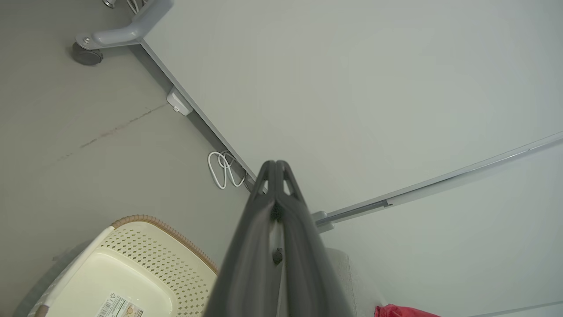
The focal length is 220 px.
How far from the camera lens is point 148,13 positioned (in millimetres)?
613

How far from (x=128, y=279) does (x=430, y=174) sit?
0.954 metres

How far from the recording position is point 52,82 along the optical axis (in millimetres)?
466

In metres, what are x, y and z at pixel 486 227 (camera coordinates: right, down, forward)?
(0.856, 0.316, 0.857)

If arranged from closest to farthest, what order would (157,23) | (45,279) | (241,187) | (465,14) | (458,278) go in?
(45,279) < (465,14) < (157,23) < (241,187) < (458,278)

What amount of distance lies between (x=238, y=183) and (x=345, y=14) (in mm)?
700

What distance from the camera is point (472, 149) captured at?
0.714 m

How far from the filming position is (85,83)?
20.94 inches

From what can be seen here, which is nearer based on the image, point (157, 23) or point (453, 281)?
point (157, 23)

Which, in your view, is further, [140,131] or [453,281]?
[453,281]

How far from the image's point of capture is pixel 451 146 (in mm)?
719

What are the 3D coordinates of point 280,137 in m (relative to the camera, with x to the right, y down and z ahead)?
(0.001, -0.051, 0.784)

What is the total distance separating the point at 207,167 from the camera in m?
0.792

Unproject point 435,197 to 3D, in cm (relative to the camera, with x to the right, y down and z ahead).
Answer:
(60.3, 17.8, 82.6)

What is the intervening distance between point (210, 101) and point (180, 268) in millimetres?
518

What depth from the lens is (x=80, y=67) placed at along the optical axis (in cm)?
53.6

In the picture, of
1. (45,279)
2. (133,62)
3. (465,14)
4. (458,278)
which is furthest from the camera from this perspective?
(458,278)

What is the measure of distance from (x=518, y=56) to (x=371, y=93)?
40.0 centimetres

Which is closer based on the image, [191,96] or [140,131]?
[140,131]

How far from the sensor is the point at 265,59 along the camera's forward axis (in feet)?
2.143

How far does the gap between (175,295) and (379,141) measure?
0.734 meters

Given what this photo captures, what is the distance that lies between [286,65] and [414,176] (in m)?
0.615

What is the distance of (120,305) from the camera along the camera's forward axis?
39.8 centimetres
